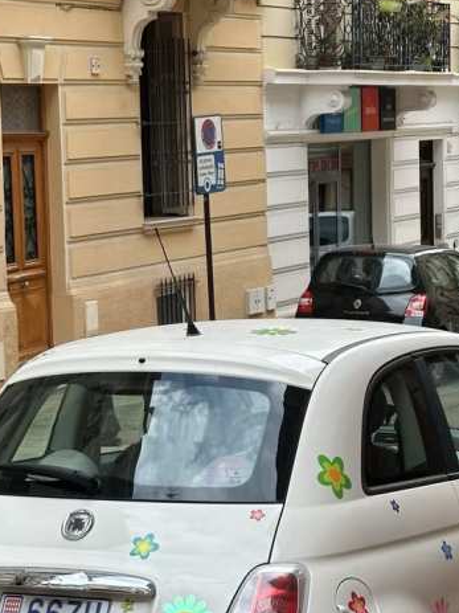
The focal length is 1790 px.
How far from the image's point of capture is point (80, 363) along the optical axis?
5552 mm

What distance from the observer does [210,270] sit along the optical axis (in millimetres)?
16576

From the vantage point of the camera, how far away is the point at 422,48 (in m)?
27.0

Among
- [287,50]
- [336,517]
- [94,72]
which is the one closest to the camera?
[336,517]

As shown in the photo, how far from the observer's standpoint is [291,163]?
2491 cm

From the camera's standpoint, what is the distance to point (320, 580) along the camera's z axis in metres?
4.78

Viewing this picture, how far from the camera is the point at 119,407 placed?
5329 millimetres

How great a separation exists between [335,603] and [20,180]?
14.6 metres

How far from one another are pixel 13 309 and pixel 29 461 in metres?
12.8

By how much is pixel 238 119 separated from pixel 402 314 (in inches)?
201

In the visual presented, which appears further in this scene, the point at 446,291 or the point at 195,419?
the point at 446,291

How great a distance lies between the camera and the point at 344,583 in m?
4.84

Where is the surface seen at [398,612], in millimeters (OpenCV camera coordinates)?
(475, 858, 5006)

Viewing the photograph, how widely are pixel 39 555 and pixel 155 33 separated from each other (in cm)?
1750

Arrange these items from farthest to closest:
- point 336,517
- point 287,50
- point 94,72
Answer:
point 287,50
point 94,72
point 336,517

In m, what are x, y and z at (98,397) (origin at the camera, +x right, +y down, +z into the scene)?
(-0.40, 0.28, 5.42)

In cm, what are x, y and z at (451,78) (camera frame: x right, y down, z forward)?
(358, -367, 2872)

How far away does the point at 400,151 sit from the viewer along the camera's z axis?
28.3 m

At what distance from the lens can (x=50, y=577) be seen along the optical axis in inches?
193

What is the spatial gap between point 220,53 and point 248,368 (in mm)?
17775

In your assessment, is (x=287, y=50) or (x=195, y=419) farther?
(x=287, y=50)

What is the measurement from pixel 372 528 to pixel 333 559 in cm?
24
